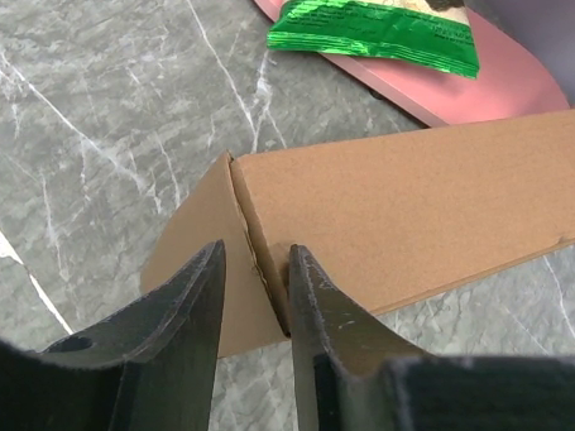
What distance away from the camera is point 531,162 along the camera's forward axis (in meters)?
0.219

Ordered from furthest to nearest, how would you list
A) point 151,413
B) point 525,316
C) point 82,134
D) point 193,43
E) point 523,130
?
point 525,316
point 193,43
point 82,134
point 523,130
point 151,413

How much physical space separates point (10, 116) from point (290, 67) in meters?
0.230

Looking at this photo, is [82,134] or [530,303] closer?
[82,134]

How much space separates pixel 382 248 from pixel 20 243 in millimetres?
231

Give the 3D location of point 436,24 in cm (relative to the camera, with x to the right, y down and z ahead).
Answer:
(12.0, -15.4, 39.6)

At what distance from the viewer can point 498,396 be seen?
0.033 m

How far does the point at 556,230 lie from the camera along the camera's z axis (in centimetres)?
20.6

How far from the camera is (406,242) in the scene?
17.4 cm

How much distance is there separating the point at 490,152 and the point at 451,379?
0.644ft

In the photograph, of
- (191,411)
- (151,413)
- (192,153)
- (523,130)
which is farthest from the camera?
(192,153)

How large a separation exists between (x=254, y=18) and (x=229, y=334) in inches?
13.39

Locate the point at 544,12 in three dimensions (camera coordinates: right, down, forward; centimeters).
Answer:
(31.6, -25.1, 60.4)

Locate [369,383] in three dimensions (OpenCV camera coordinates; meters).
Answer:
(0.007, 0.014, 0.041)

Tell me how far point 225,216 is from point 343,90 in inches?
12.44

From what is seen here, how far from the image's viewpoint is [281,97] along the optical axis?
420mm

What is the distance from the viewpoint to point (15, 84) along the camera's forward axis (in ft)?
1.084

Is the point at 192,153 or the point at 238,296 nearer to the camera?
the point at 238,296

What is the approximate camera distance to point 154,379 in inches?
2.74

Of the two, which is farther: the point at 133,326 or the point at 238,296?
the point at 238,296

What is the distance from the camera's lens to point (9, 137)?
12.41 inches

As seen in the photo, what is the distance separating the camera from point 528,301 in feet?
1.452

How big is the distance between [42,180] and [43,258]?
2.08 inches
